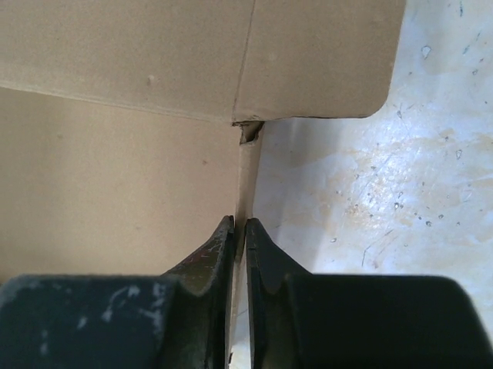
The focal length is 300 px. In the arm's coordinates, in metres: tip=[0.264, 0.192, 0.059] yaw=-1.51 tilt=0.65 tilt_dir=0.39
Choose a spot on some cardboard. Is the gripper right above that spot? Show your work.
Cardboard: pixel (226, 61)
Spot straight below the gripper: (238, 227)
Gap right in the picture ~ -0.001 m
Gap up in the picture ~ 0.074 m
Picture right, in the arm's axes = (cos(yaw), sin(yaw)) = (cos(-1.51), sin(-1.51)) = (0.061, -0.998)
Picture up, in the arm's axes = (-sin(yaw), cos(yaw)) = (0.998, 0.061)
Move = gap right * picture right + gap up * picture up = -0.001 * (0.061, -0.998) + 0.074 * (0.998, 0.061) = (0.074, 0.006) m
Goal = tip + move = (0.264, 0.192) + (0.074, 0.006) = (0.338, 0.198) m
Distance to move = sqrt(0.074**2 + 0.006**2) = 0.074 m
Lined up (within 0.02 m)? 0.074 >= 0.02, so no
